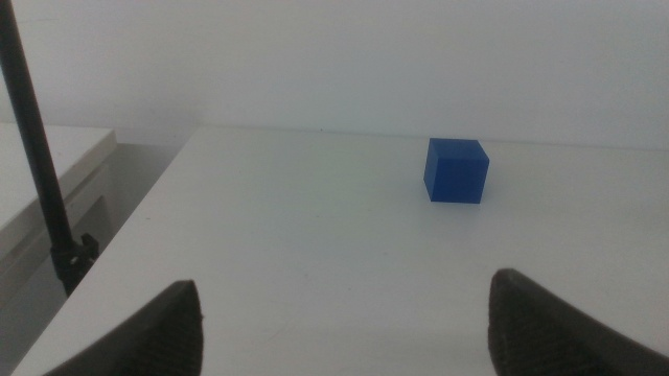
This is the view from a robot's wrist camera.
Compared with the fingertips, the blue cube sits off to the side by 0.116 meters right.
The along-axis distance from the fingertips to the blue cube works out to 0.339 meters.
